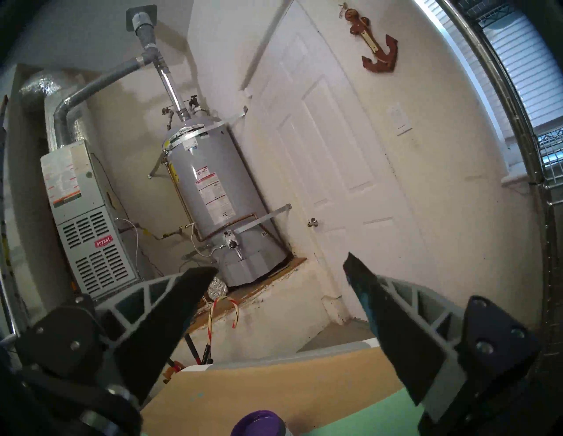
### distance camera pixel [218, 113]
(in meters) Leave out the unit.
2.131

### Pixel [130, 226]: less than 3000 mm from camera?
Yes.

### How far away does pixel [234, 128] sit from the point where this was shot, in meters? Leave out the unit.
1.963

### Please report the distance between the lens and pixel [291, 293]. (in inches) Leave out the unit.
65.3

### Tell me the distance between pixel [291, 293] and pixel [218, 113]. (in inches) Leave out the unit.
73.6

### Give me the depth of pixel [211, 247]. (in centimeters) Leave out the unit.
175.1

